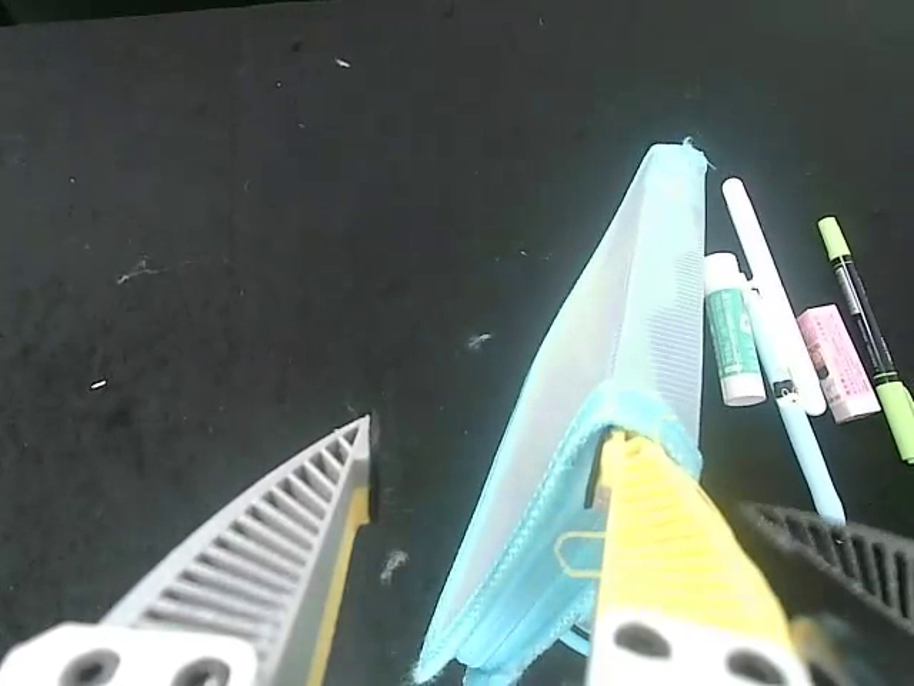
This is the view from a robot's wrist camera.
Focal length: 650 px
Turning the camera which way, left or right, would fail to move the pink eraser toward the centre of the frame?
a: left b: right

a

If a spotlight crossed the photo starting at the left edge, would it light the pink eraser before or after lighting the centre?
a: after b: before

a

